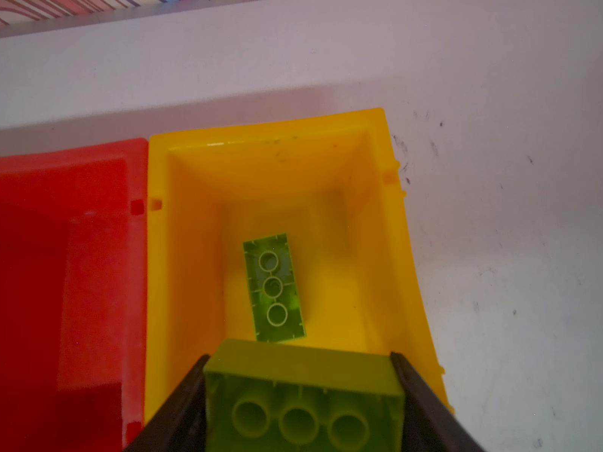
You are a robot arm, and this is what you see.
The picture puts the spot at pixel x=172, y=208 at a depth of 12.6 cm.
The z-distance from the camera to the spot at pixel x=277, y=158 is 14.3 cm.
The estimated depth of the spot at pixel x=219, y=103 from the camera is 22.2 cm.
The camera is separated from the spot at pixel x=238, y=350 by 7.7 cm.
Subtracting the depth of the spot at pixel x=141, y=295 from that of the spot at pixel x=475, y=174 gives 8.7 cm.
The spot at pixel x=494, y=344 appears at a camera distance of 17.9 cm.
